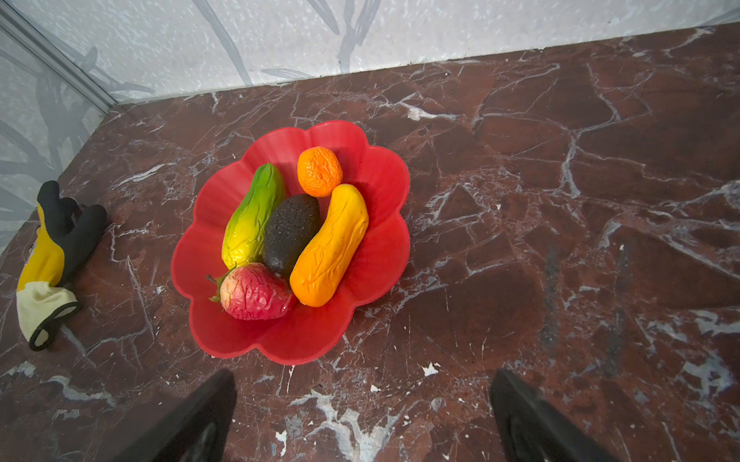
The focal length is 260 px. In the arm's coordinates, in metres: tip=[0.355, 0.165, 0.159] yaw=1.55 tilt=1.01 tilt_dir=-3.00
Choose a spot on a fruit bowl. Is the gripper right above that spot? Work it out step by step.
Fruit bowl: pixel (384, 247)
Where the gripper would land: (401, 387)
Error right in the image ≈ -0.003 m
Error up in the image ≈ 0.109 m
Image right, in the arm's axes = (cos(yaw), sin(yaw)) = (cos(1.55), sin(1.55)) = (0.021, 1.000)
Image up, in the arm's axes = (-sin(yaw), cos(yaw)) = (-1.000, 0.021)
Move = error right * image right + error up * image up = -0.003 * (0.021, 1.000) + 0.109 * (-1.000, 0.021) = (-0.109, -0.001) m
Goal = tip + move = (0.355, 0.165) + (-0.109, -0.001) = (0.246, 0.164) m
Distance to move = sqrt((-0.109)^2 + (-0.001)^2) = 0.109 m
Lined up (within 0.02 m)? 0.109 >= 0.02, so no
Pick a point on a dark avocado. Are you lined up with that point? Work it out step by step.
Dark avocado: pixel (290, 234)
Where the gripper would land: (401, 387)
Error right in the image ≈ -0.095 m
Error up in the image ≈ 0.126 m
Image right, in the arm's axes = (cos(yaw), sin(yaw)) = (cos(1.55), sin(1.55)) = (0.021, 1.000)
Image up, in the arm's axes = (-sin(yaw), cos(yaw)) = (-1.000, 0.021)
Move = error right * image right + error up * image up = -0.095 * (0.021, 1.000) + 0.126 * (-1.000, 0.021) = (-0.128, -0.092) m
Goal = tip + move = (0.355, 0.165) + (-0.128, -0.092) = (0.227, 0.073) m
Distance to move = sqrt((-0.128)^2 + (-0.092)^2) = 0.158 m
Lined up (within 0.02 m)? 0.158 >= 0.02, so no
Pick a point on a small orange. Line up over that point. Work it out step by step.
Small orange: pixel (319, 171)
Where the gripper would land: (401, 387)
Error right in the image ≈ -0.064 m
Error up in the image ≈ 0.186 m
Image right, in the arm's axes = (cos(yaw), sin(yaw)) = (cos(1.55), sin(1.55)) = (0.021, 1.000)
Image up, in the arm's axes = (-sin(yaw), cos(yaw)) = (-1.000, 0.021)
Move = error right * image right + error up * image up = -0.064 * (0.021, 1.000) + 0.186 * (-1.000, 0.021) = (-0.187, -0.060) m
Goal = tip + move = (0.355, 0.165) + (-0.187, -0.060) = (0.168, 0.105) m
Distance to move = sqrt((-0.187)^2 + (-0.060)^2) = 0.196 m
Lined up to begin with (within 0.02 m)? 0.196 >= 0.02, so no
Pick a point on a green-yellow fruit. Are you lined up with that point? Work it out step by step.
Green-yellow fruit: pixel (253, 216)
Where the gripper would land: (401, 387)
Error right in the image ≈ -0.140 m
Error up in the image ≈ 0.151 m
Image right, in the arm's axes = (cos(yaw), sin(yaw)) = (cos(1.55), sin(1.55)) = (0.021, 1.000)
Image up, in the arm's axes = (-sin(yaw), cos(yaw)) = (-1.000, 0.021)
Move = error right * image right + error up * image up = -0.140 * (0.021, 1.000) + 0.151 * (-1.000, 0.021) = (-0.154, -0.137) m
Goal = tip + move = (0.355, 0.165) + (-0.154, -0.137) = (0.201, 0.028) m
Distance to move = sqrt((-0.154)^2 + (-0.137)^2) = 0.206 m
Lined up (within 0.02 m)? 0.206 >= 0.02, so no
